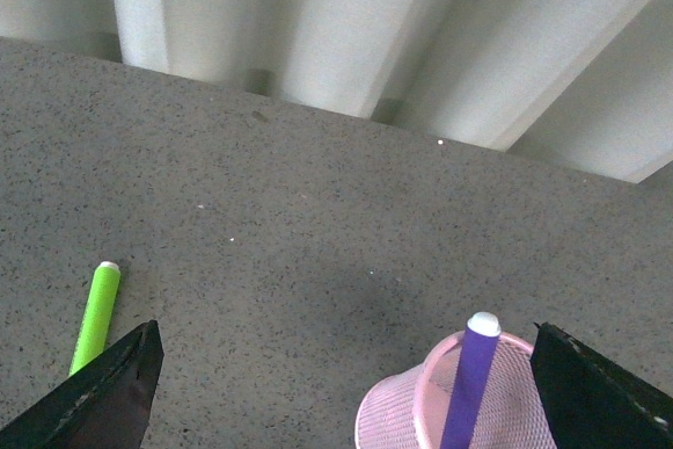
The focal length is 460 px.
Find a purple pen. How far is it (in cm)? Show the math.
Position in the image: (467, 398)
Edges: (452, 390), (482, 397)
Size in pixels = √((482 − 452)² + (397 − 390)²) = 31 px
True size ≈ 1.4 cm
Depth = focal length × true size / size in pixels = 460 × 1.4 / 31 = 20.8 cm
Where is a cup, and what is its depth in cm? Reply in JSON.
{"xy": [395, 448], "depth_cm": 23.1}
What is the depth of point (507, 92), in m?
0.39
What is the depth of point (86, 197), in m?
0.33
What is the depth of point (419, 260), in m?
0.37
